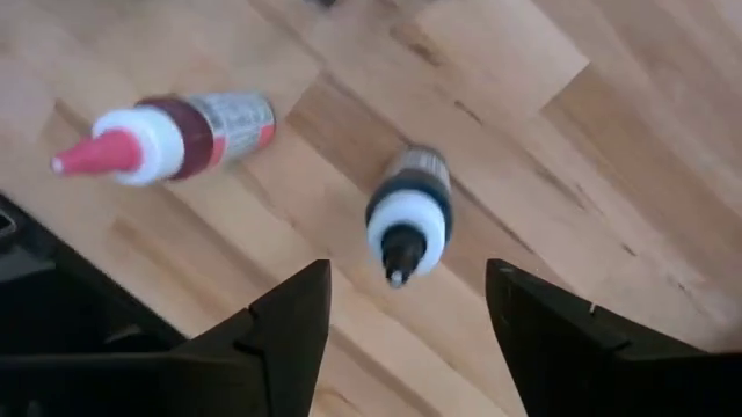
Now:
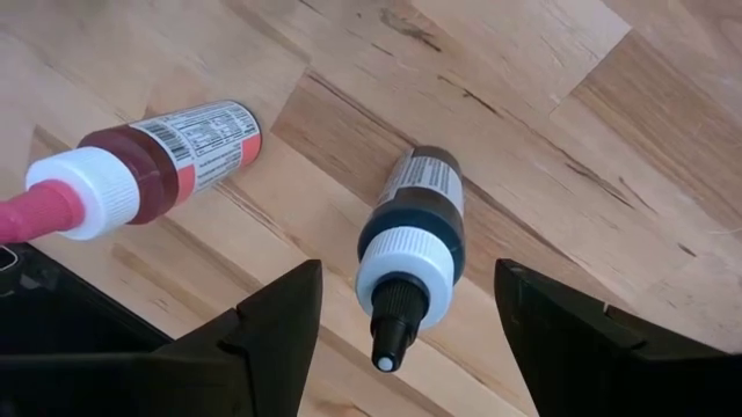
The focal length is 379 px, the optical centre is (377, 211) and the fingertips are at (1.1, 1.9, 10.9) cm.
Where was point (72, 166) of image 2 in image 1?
[139, 118]
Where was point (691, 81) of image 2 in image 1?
[634, 109]
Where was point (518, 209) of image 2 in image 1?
[494, 205]
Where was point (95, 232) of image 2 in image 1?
[146, 178]
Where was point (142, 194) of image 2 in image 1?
[186, 152]
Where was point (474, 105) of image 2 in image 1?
[462, 113]
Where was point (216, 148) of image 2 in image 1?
[242, 128]
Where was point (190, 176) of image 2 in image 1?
[222, 146]
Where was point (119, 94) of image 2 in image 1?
[146, 77]
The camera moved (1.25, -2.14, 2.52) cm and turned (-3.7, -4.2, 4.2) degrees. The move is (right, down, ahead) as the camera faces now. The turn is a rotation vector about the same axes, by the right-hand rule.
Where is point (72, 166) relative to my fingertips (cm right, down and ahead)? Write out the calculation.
Same point in image 1: (139, 118)
Lens distortion: small
Corrected for the turn = (139, 118) rotated by (3.7, 4.2, -4.2) degrees = (166, 113)
Parallax in x = 166 − 72 = 94 px
Pixels from centre = 166 − 377 = -211 px
Depth = (focal length × move right − pixels from centre × move ahead) ÷ parallax = (379 × 1.25 − (-211) × 2.52) ÷ 94 = (473.75 − (-531.72)) ÷ 94 = 1005.47 ÷ 94 = 10.7 cm
Right of the camera = (x − centre x) × depth ÷ focal length = (72 − 377) × 10.7 ÷ 379 = -8.6 cm
Down from the camera = (y − centre y) × depth ÷ focal length = (166 − 211) × 10.7 ÷ 379 = -1.3 cm
Offset = (right, down, depth) − fingertips = (-8.6, -1.3, 10.7) − (1.1, 1.9, 10.9) = (-9.7, -3.2, -0.2) cm
Is that point where the fingertips would close? no
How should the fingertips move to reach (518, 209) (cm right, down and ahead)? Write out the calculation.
Same point in image 1: (494, 205)
Lens distortion: small
Corrected for the turn = (494, 205) rotated by (3.7, 4.2, -4.2) degrees = (524, 170)
Parallax in y = 170 − 209 = -39 px
Pixels from centre = 170 − 211 = -41 px
Depth = (focal length × move down − pixels from centre × move ahead) ÷ parallax = (379 × (-2.14) − (-41) × 2.52) ÷ (-39) = (-811.06 − (-103.32)) ÷ (-39) = -707.74 ÷ (-39) = 18.1 cm
Right of the camera = (x − centre x) × depth ÷ focal length = (518 − 377) × 18.1 ÷ 379 = 6.7 cm
Down from the camera = (y − centre y) × depth ÷ focal length = (209 − 211) × 18.1 ÷ 379 = -0.1 cm
Offset = (right, down, depth) − fingertips = (6.7, -0.1, 18.1) − (1.1, 1.9, 10.9) = (5.6, -2.0, 7.2) cm
Is that point where the fingertips would close? no
